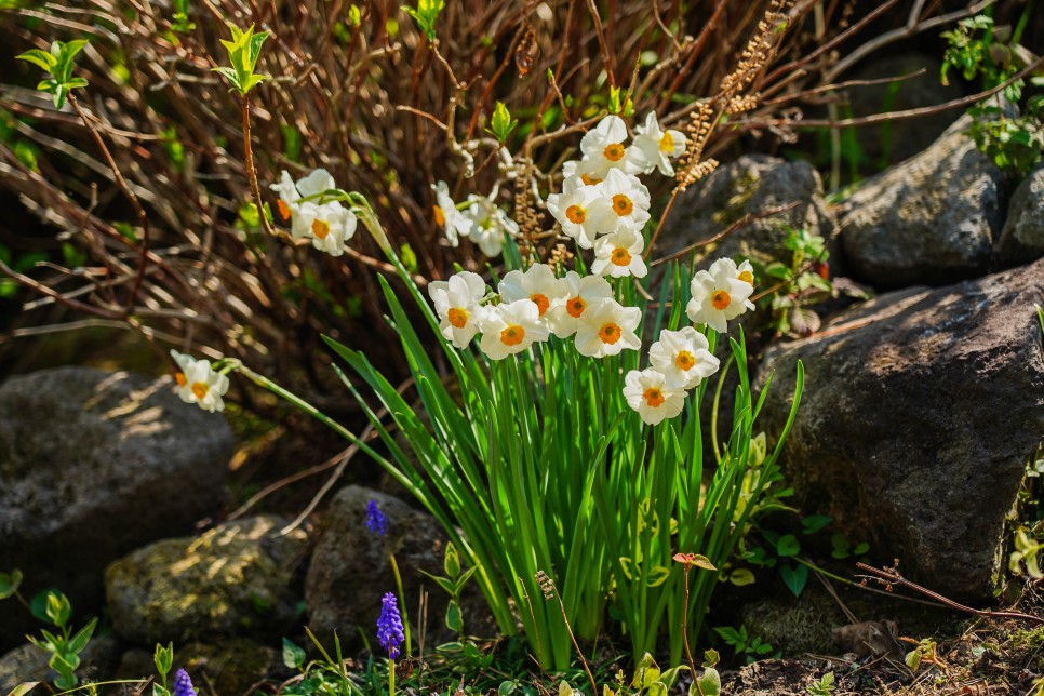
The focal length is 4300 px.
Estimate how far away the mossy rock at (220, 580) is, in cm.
285.5
